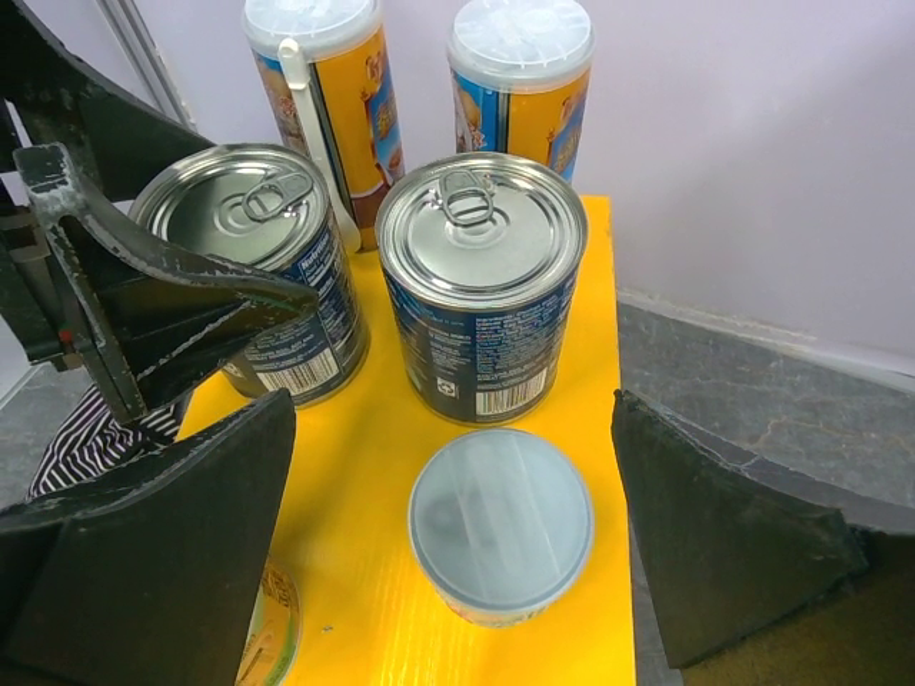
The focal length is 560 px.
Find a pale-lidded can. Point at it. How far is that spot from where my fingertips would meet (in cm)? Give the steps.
Where the fingertips would meet: pixel (450, 408), depth ≈ 14.9 cm
Pale-lidded can: pixel (481, 229), depth ≈ 23.1 cm
Forward = object depth - fingertip depth = 23.1 - 14.9 = 8.2 cm
Right of the fingertips ≈ 1.2 cm
Down from the fingertips ≈ -6.4 cm
Straight-line distance = √(forward² + right² + down²) = √(8.2² + 1.2² + (-6.4)²) = 10.5 cm
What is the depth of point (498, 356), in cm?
23.6
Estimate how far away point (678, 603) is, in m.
0.105
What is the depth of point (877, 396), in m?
0.673
